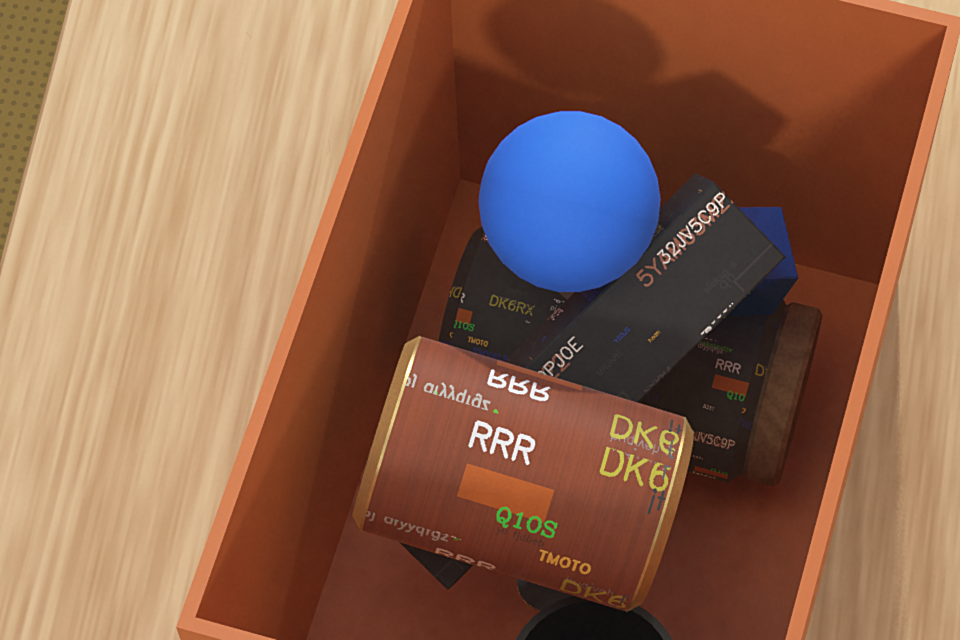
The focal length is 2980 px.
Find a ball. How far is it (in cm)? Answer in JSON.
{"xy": [569, 201], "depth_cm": 106.6}
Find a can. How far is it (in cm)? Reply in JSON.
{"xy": [524, 474], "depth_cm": 105.3}
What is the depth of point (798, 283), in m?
1.279
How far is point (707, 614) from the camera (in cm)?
121.6
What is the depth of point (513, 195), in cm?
107.4
